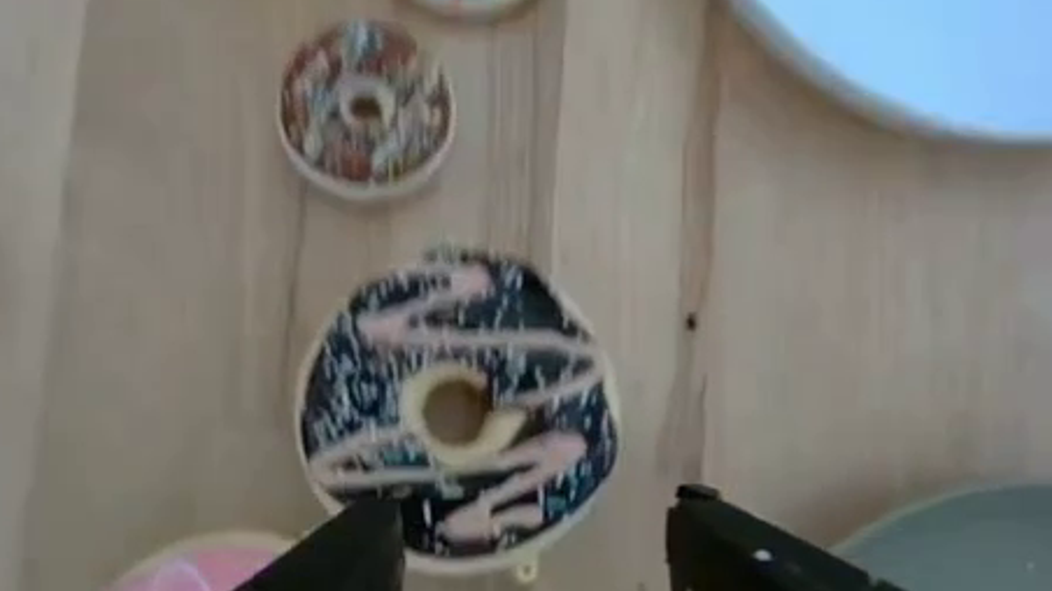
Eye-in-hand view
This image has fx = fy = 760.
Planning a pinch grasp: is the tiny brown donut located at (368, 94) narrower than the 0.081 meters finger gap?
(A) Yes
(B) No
(A) Yes
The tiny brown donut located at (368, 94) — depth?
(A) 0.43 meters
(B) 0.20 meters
(B) 0.20 meters
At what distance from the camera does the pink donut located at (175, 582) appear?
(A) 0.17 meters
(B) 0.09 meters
(A) 0.17 meters
